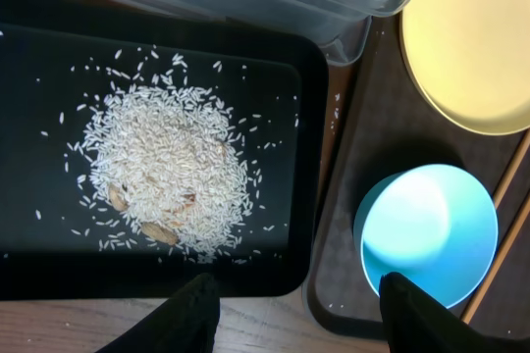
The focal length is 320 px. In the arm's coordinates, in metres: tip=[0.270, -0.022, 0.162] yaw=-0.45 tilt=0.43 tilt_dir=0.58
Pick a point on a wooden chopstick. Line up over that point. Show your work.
Wooden chopstick: at (506, 244)
Spot straight below the gripper: (248, 199)
Offset right in the picture ≈ 0.254 m
Offset up in the picture ≈ -0.053 m
Picture right, in the arm's axes = (cos(yaw), sin(yaw)) = (cos(-0.45), sin(-0.45)) = (0.900, -0.435)
Picture up, in the arm's axes = (-sin(yaw), cos(yaw)) = (0.435, 0.900)
Move = offset right × picture right + offset up × picture up = 0.254 × (0.900, -0.435) + (-0.053) × (0.435, 0.900) = (0.206, -0.158) m
New position = tip + move = (0.270, -0.022) + (0.206, -0.158) = (0.476, -0.180) m
Length of the move = √(0.206² + (-0.158)²) = 0.260 m
Lined up before moving (within 0.02 m)? 0.260 ≥ 0.02, so no
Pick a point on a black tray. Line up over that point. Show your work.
Black tray: at (55, 266)
Spot straight below the gripper: (248, 199)
Offset right in the picture ≈ -0.143 m
Offset up in the picture ≈ -0.047 m
Picture right, in the arm's axes = (cos(yaw), sin(yaw)) = (cos(-0.45), sin(-0.45)) = (0.900, -0.435)
Picture up, in the arm's axes = (-sin(yaw), cos(yaw)) = (0.435, 0.900)
Move = offset right × picture right + offset up × picture up = -0.143 × (0.900, -0.435) + (-0.047) × (0.435, 0.900) = (-0.149, 0.020) m
New position = tip + move = (0.270, -0.022) + (-0.149, 0.020) = (0.121, -0.002) m
Length of the move = √((-0.149)² + 0.020²) = 0.150 m
Lined up before moving (within 0.02 m)? 0.150 ≥ 0.02, so no
